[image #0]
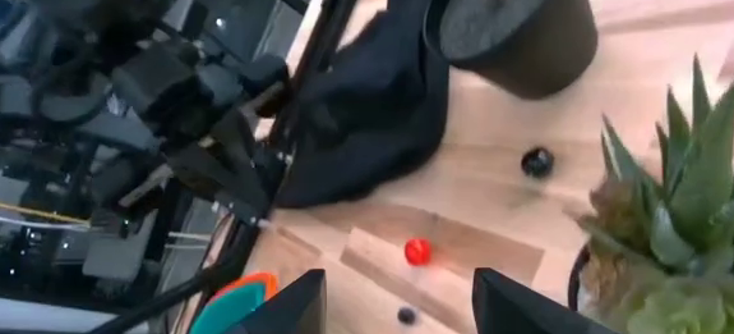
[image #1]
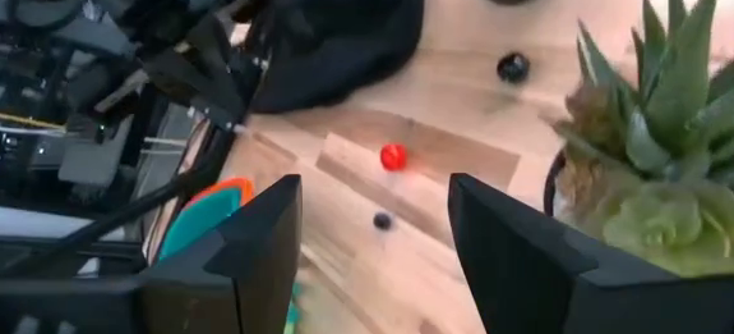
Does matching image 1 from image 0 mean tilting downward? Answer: yes
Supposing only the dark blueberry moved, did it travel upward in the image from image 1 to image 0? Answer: no
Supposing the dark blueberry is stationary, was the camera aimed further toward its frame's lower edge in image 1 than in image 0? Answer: yes
